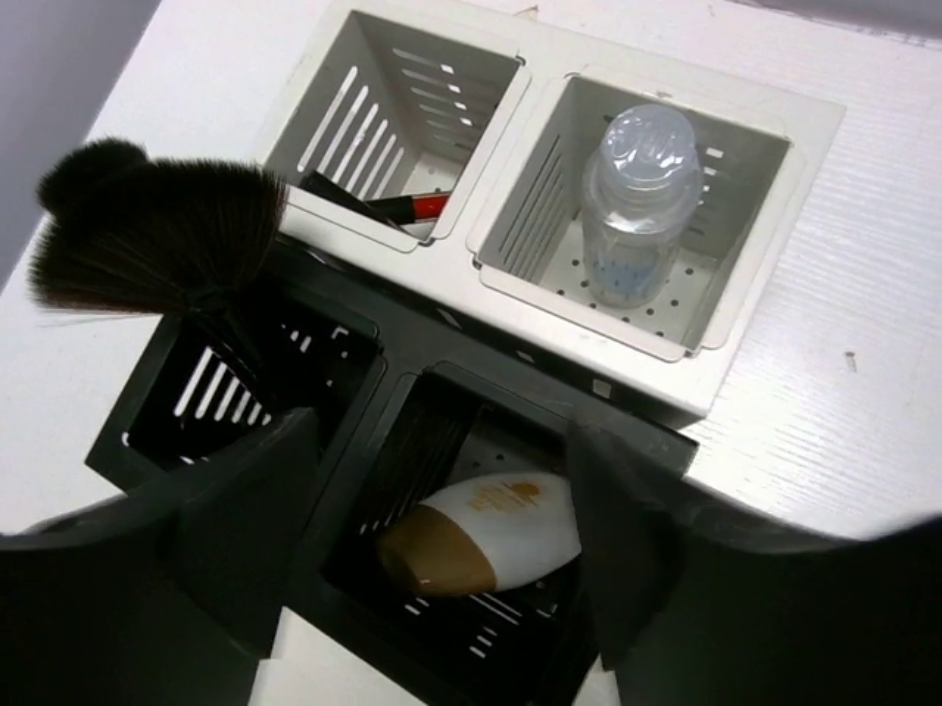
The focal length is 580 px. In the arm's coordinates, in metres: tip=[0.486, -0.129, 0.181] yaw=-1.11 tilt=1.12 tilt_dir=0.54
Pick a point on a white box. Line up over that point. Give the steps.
White box: at (537, 88)
Spot straight below the gripper: (501, 457)
Error right in the picture ≈ 0.027 m
Error up in the picture ≈ 0.118 m
Picture right, in the arm's axes = (cos(yaw), sin(yaw)) = (cos(-1.11), sin(-1.11)) = (0.445, -0.896)
Picture up, in the arm's axes = (-sin(yaw), cos(yaw)) = (0.896, 0.445)
Move = error right × picture right + error up × picture up = 0.027 × (0.445, -0.896) + 0.118 × (0.896, 0.445) = (0.118, 0.028) m
Goal = tip + move = (0.486, -0.129) + (0.118, 0.028) = (0.604, -0.101) m
Length of the move = √(0.118² + 0.028²) = 0.121 m
Lined up before moving (within 0.02 m)? 0.121 ≥ 0.02, so no
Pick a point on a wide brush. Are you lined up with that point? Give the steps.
Wide brush: at (155, 228)
Spot straight below the gripper: (501, 457)
Error right in the picture ≈ -0.082 m
Error up in the picture ≈ 0.056 m
Picture right, in the arm's axes = (cos(yaw), sin(yaw)) = (cos(-1.11), sin(-1.11)) = (0.445, -0.896)
Picture up, in the arm's axes = (-sin(yaw), cos(yaw)) = (0.896, 0.445)
Move = error right × picture right + error up × picture up = -0.082 × (0.445, -0.896) + 0.056 × (0.896, 0.445) = (0.014, 0.098) m
Goal = tip + move = (0.486, -0.129) + (0.014, 0.098) = (0.500, -0.031) m
Length of the move = √(0.014² + 0.098²) = 0.099 m
Lined up (within 0.02 m)? 0.099 ≥ 0.02, so no
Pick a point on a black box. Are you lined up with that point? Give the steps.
Black box: at (368, 331)
Spot straight below the gripper: (501, 457)
Error right in the picture ≈ -0.033 m
Error up in the picture ≈ 0.035 m
Picture right, in the arm's axes = (cos(yaw), sin(yaw)) = (cos(-1.11), sin(-1.11)) = (0.445, -0.896)
Picture up, in the arm's axes = (-sin(yaw), cos(yaw)) = (0.896, 0.445)
Move = error right × picture right + error up × picture up = -0.033 × (0.445, -0.896) + 0.035 × (0.896, 0.445) = (0.017, 0.045) m
Goal = tip + move = (0.486, -0.129) + (0.017, 0.045) = (0.503, -0.084) m
Length of the move = √(0.017² + 0.045²) = 0.048 m
Lined up (within 0.02 m)? 0.048 ≥ 0.02, so no
